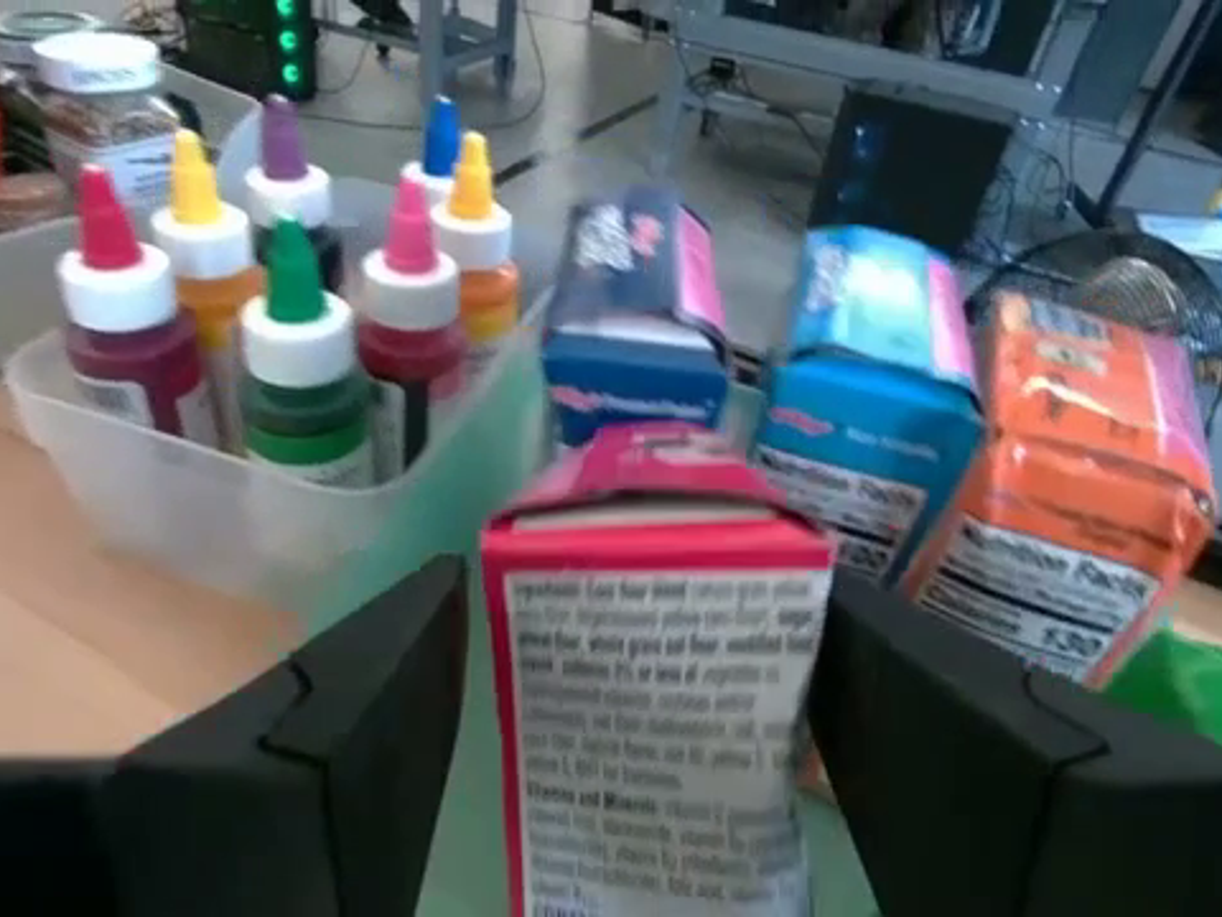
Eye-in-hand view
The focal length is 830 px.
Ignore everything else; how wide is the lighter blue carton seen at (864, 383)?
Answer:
Roughly 4.1 cm
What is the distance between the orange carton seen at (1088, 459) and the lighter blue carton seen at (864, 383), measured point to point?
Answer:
Roughly 4.1 cm
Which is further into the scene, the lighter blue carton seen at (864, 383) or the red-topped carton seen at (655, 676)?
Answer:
The lighter blue carton
